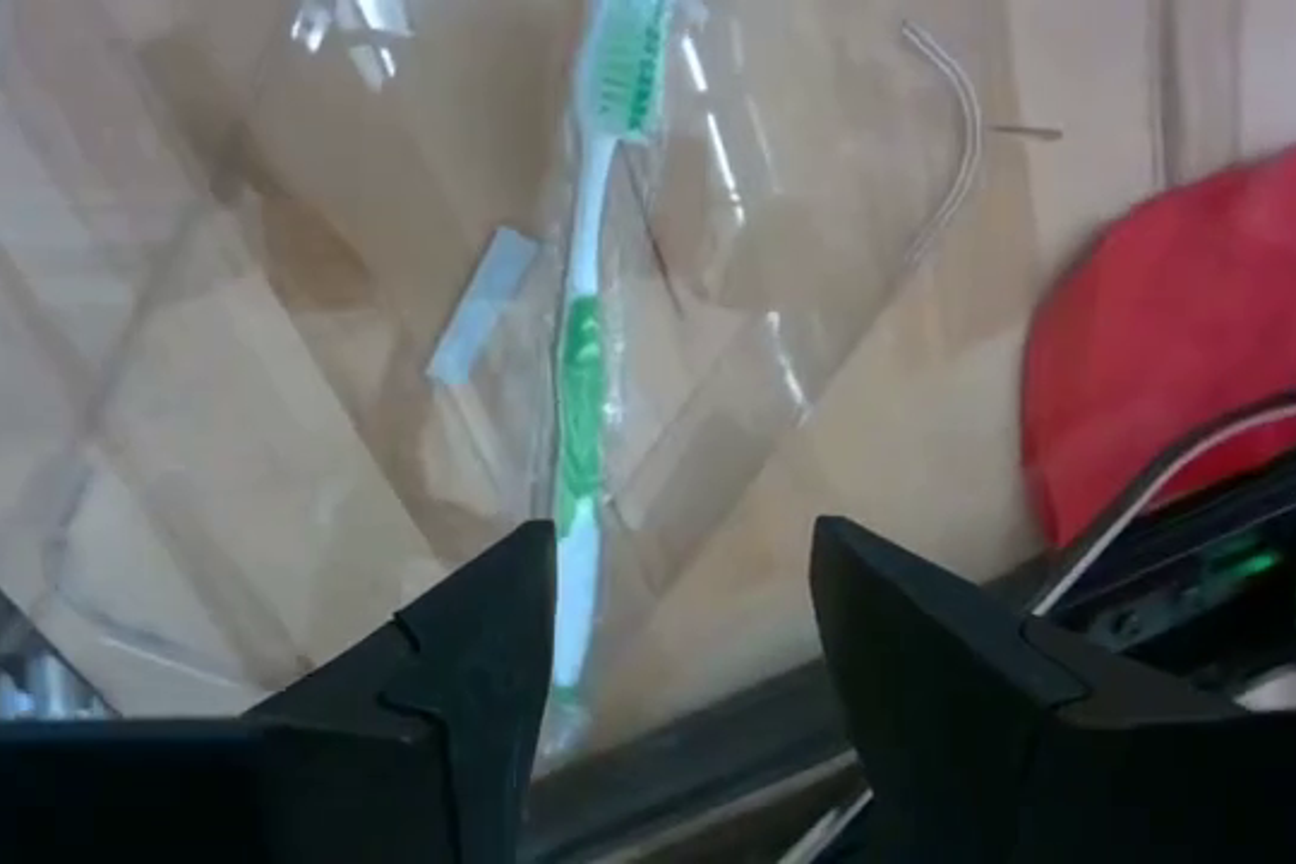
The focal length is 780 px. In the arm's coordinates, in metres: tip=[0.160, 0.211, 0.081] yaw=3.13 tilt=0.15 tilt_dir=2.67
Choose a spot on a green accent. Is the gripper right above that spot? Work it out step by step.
Green accent: at (579, 380)
Where the gripper would land: (621, 351)
Error right in the image ~ -0.010 m
Error up in the image ~ -0.006 m
Image right, in the arm's axes = (cos(yaw), sin(yaw)) = (cos(3.13), sin(3.13)) = (-1.000, 0.012)
Image up, in the arm's axes = (-sin(yaw), cos(yaw)) = (-0.012, -1.000)
Move = error right * image right + error up * image up = -0.010 * (-1.000, 0.012) + (-0.006) * (-0.012, -1.000) = (0.010, 0.006) m
Target = tip + move = (0.160, 0.211) + (0.010, 0.006) = (0.170, 0.217) m
Distance to move = sqrt(0.010**2 + 0.006**2) = 0.012 m
Lined up (within 0.02 m)? 0.012 < 0.02, so yes
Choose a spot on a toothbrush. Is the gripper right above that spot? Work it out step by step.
Toothbrush: at (618, 75)
Where the gripper would land: (621, 351)
Error right in the image ~ -0.001 m
Error up in the image ~ 0.062 m
Image right, in the arm's axes = (cos(yaw), sin(yaw)) = (cos(3.13), sin(3.13)) = (-1.000, 0.012)
Image up, in the arm's axes = (-sin(yaw), cos(yaw)) = (-0.012, -1.000)
Move = error right * image right + error up * image up = -0.001 * (-1.000, 0.012) + 0.062 * (-0.012, -1.000) = (0.000, -0.062) m
Target = tip + move = (0.160, 0.211) + (0.000, -0.062) = (0.160, 0.149) m
Distance to move = sqrt(0.000**2 + (-0.062)**2) = 0.062 m
Lined up (within 0.02 m)? 0.062 >= 0.02, so no
